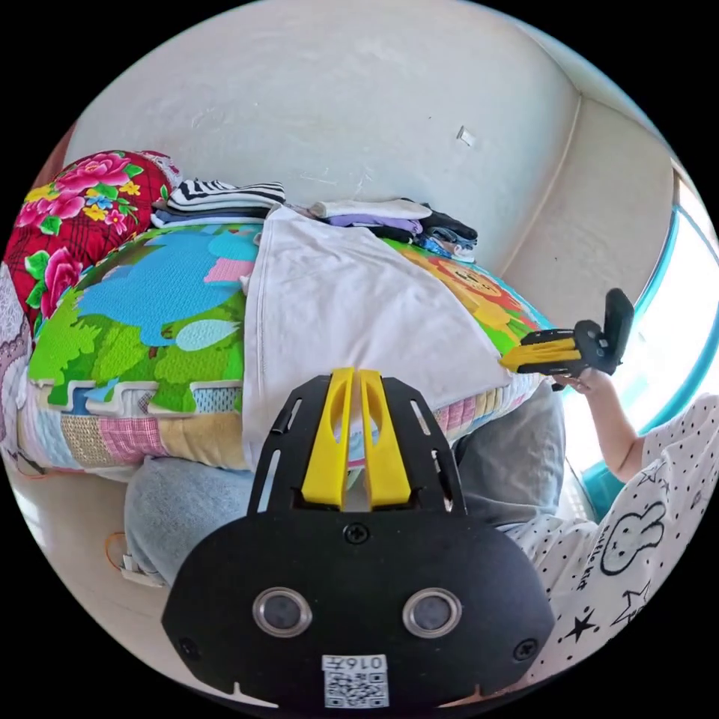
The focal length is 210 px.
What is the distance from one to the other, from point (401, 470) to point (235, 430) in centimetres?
16.9

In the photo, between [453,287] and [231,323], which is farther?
[453,287]

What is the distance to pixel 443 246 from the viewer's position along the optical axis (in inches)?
34.25

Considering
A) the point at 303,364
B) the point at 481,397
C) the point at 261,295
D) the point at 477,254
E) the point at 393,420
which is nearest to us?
the point at 393,420

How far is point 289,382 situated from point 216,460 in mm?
115

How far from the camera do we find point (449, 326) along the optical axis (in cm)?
32.5

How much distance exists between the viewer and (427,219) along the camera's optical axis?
799 millimetres

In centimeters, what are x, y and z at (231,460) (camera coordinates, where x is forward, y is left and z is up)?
(17.3, 13.1, -9.2)

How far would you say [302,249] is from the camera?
393mm

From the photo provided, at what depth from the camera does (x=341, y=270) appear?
364 millimetres

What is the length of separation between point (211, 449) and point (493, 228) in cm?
201.3

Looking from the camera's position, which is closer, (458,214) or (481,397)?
(481,397)

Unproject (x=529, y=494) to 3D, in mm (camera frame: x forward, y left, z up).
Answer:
(341, -391, -298)

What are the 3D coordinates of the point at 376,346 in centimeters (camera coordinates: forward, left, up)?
(25.0, -1.6, 2.5)

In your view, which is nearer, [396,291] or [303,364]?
[303,364]

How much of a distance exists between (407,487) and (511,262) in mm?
2331

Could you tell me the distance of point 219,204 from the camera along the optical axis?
407 millimetres

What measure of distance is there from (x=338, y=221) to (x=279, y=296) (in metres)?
0.618

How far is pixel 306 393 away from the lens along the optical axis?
0.329 ft

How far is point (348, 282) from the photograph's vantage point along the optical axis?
338 mm

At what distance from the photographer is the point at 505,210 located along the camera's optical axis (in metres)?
1.147

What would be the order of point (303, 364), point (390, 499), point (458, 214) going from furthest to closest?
point (458, 214)
point (303, 364)
point (390, 499)

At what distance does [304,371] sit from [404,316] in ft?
0.613
